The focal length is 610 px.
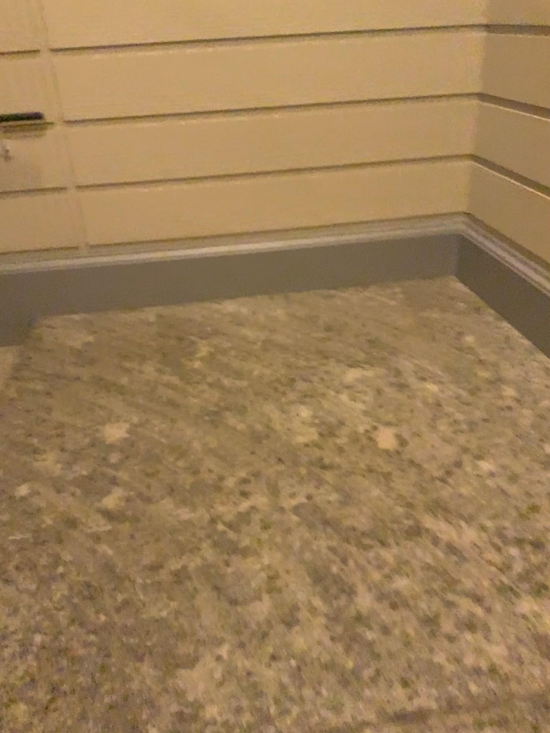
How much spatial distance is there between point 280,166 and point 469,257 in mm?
1097

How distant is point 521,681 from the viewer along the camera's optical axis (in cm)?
138

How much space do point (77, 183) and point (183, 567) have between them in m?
2.10

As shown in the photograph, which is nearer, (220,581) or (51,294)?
(220,581)

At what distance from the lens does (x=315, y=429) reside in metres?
2.24

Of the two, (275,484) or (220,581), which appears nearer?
(220,581)

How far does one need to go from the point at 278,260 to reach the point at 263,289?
0.57ft

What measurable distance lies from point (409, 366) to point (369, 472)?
0.73 m

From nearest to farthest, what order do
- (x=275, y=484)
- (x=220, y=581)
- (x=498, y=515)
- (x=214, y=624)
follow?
(x=214, y=624), (x=220, y=581), (x=498, y=515), (x=275, y=484)

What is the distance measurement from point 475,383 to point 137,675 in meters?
1.67

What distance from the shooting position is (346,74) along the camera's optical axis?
301cm

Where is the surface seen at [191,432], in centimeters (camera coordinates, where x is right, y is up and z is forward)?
(-30, -27, 225)

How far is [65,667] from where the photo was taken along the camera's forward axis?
1.45 m

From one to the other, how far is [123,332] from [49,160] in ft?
2.96

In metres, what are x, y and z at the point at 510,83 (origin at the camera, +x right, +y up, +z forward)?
(1.04, 1.22, 2.71)

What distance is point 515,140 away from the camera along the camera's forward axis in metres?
2.71

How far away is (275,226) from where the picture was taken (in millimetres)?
3297

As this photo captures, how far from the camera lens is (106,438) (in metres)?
2.25

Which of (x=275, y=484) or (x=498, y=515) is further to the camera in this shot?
(x=275, y=484)

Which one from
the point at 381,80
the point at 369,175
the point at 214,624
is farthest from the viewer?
the point at 369,175

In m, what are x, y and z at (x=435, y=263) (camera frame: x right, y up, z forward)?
(0.91, 0.53, 3.44)

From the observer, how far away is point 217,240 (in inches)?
129

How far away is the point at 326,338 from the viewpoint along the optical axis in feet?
9.43
